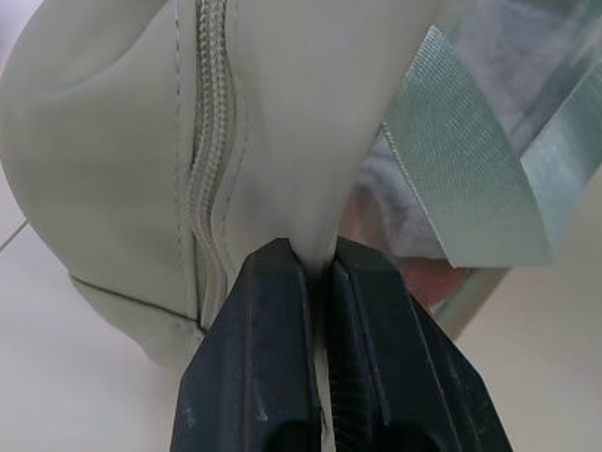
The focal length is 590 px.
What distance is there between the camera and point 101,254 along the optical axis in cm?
13.5

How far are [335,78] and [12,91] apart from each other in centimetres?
7.6

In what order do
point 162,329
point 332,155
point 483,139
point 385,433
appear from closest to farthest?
point 385,433 < point 332,155 < point 483,139 < point 162,329

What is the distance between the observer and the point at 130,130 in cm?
11.0

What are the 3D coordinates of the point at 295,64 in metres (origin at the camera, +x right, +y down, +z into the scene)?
(-0.001, -0.025, 0.091)

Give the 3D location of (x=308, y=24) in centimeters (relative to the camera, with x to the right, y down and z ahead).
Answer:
(0.1, -3.1, 9.1)

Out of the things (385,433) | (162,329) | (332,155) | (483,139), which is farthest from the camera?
(162,329)

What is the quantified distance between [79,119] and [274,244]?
0.165ft

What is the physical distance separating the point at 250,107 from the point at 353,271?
35mm

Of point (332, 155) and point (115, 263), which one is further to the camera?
point (115, 263)

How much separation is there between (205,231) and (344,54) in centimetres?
4.7

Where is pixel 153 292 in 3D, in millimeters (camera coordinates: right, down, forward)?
(-35, 16, 138)

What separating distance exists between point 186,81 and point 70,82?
0.03 meters

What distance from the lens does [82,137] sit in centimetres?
11.4

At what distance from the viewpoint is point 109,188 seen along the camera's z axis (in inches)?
4.73

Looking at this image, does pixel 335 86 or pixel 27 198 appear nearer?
pixel 335 86

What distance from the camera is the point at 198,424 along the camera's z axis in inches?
2.47

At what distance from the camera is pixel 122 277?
0.455 feet

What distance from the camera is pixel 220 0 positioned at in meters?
0.10

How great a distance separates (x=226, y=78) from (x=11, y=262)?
0.21m

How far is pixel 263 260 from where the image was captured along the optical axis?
0.09m

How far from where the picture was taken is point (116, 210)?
124mm

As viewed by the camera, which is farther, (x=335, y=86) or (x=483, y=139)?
(x=483, y=139)
